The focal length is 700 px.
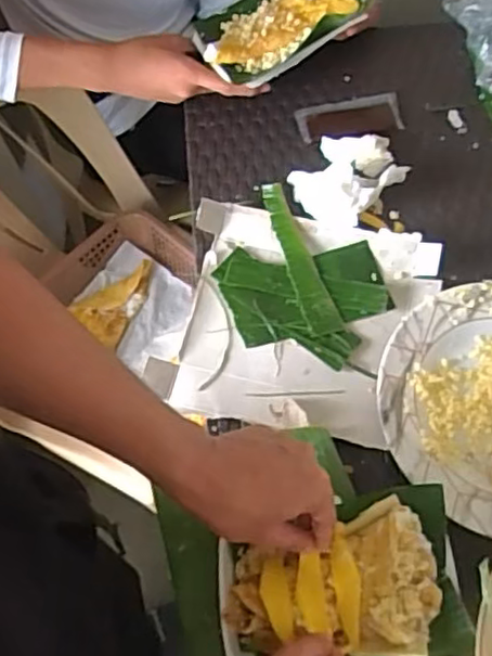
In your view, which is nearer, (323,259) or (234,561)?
(234,561)

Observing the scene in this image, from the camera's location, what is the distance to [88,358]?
42.0cm

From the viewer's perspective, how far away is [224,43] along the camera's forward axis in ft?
2.331

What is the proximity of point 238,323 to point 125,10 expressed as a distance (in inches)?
20.35

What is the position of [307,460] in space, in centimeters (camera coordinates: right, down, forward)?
(4.3, 9.0, 48.9)

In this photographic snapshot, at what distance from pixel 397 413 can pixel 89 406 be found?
28.5cm

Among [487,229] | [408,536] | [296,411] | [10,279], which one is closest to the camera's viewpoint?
[10,279]

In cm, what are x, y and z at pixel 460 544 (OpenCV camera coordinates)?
(16.8, 16.8, 55.8)

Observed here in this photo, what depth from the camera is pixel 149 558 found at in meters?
1.210

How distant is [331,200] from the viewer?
2.201 feet

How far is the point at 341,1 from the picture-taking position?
0.706 metres

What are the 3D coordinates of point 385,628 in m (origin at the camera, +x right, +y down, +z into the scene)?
(0.101, 0.215, 0.524)

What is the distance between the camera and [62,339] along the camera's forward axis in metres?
0.410

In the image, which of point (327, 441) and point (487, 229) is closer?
point (327, 441)

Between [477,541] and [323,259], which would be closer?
[477,541]

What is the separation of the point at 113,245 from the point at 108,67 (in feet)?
1.141

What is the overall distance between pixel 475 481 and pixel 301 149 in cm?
37.3

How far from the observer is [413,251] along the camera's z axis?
0.662 m

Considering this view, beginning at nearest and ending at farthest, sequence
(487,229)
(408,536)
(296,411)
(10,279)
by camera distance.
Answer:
(10,279) < (408,536) < (296,411) < (487,229)

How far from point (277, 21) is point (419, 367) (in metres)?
0.397

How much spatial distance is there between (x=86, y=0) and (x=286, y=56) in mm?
318

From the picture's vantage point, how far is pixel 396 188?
0.694 m

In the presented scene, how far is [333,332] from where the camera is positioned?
2.117ft
